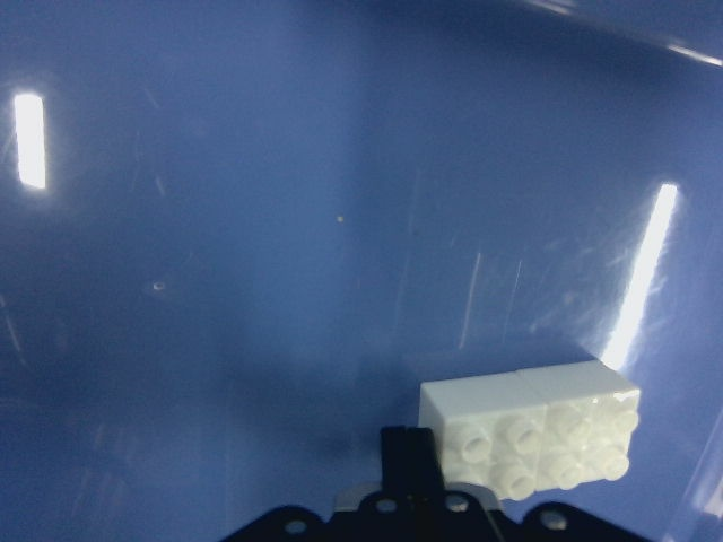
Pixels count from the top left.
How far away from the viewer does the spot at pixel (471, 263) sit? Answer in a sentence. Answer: The depth is 6.0 in.
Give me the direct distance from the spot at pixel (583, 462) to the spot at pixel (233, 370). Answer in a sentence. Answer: It comes to 4.3 in.
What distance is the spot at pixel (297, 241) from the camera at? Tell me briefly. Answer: Around 5.4 in.
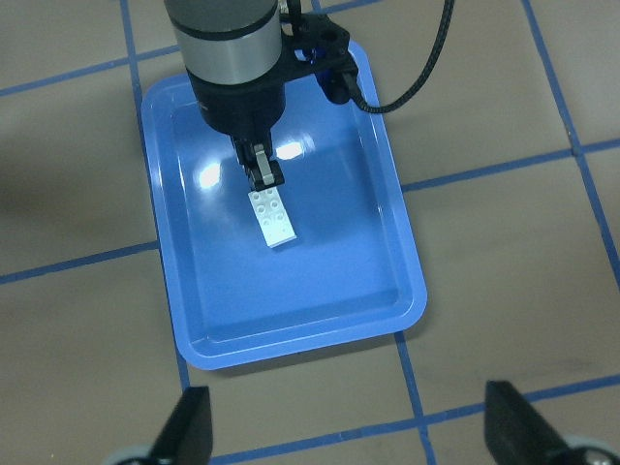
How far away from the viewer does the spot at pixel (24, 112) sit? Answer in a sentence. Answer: The depth is 22.3 in.
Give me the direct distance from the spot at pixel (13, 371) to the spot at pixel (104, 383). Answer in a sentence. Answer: It comes to 4.4 in.
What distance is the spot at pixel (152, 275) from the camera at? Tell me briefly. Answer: Around 20.4 in.
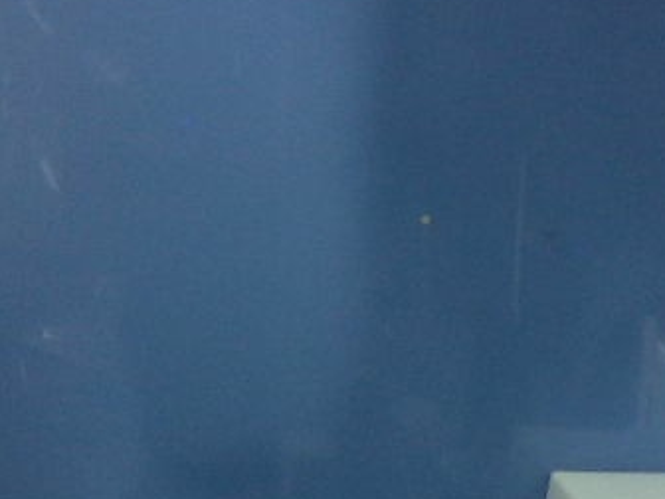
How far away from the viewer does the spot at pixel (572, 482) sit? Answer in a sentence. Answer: The depth is 6.2 in.
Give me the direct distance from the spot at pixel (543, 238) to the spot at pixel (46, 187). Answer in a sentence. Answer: It comes to 3.0 in.
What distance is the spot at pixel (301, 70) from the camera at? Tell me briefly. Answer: Around 5.4 in.
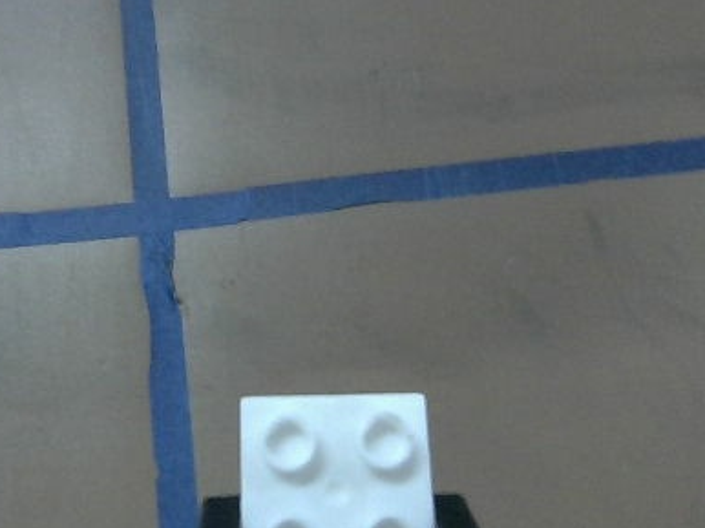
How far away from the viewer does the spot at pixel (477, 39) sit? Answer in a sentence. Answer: The depth is 10.1 in.
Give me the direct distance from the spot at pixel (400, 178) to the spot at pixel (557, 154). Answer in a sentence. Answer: It comes to 1.8 in.
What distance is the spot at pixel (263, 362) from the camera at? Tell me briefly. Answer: Around 8.7 in.
